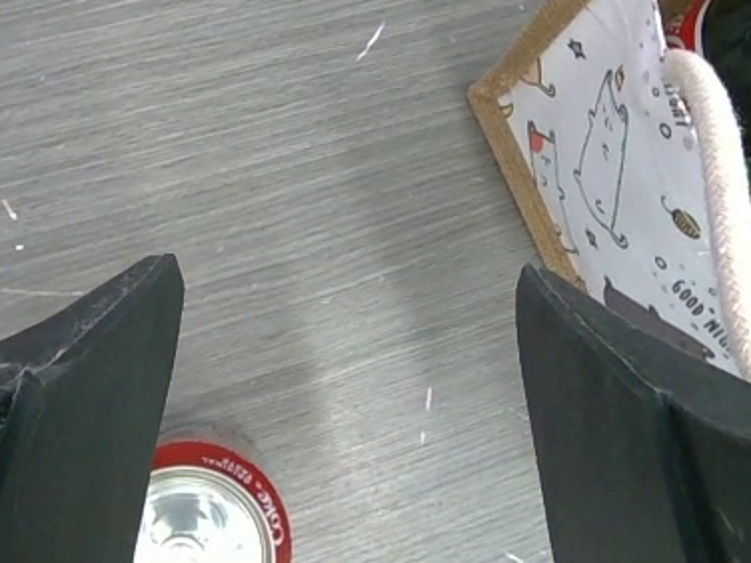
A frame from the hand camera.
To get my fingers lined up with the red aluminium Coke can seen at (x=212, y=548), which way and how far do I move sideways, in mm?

39 mm to the left, approximately.

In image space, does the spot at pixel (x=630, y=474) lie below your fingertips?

Yes.

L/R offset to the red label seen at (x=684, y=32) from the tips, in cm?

My estimate is 11.0 cm to the right.

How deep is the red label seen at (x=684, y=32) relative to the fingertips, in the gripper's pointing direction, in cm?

12.2 cm ahead.

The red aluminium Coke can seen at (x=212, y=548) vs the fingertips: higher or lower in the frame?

In the frame, the red aluminium Coke can seen at (x=212, y=548) appears lower than the fingertips.

